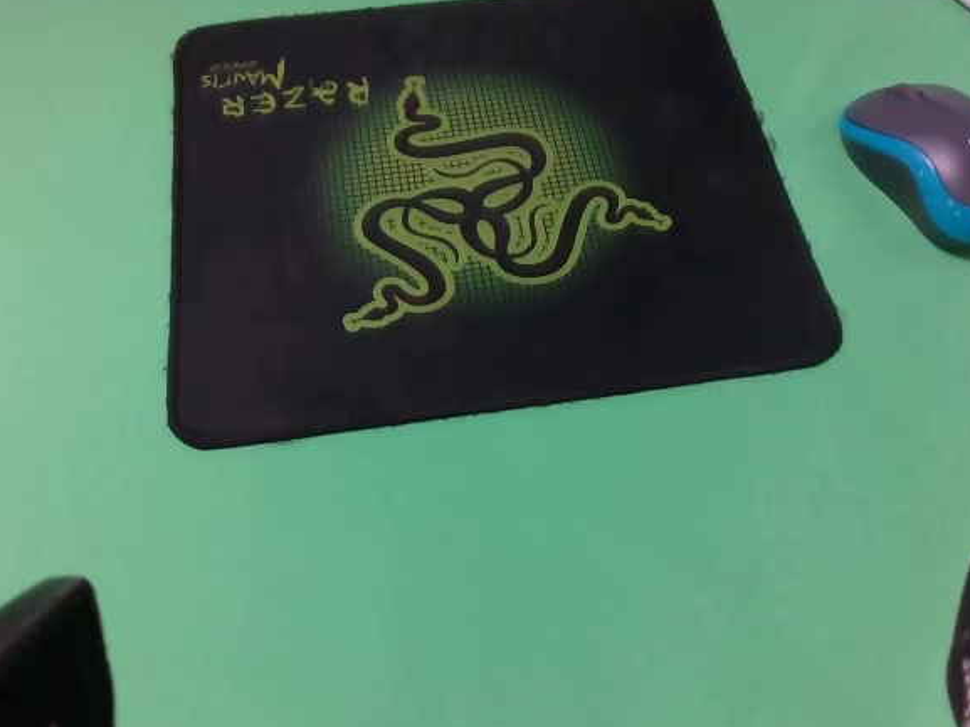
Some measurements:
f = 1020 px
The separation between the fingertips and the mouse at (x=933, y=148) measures 38 cm.
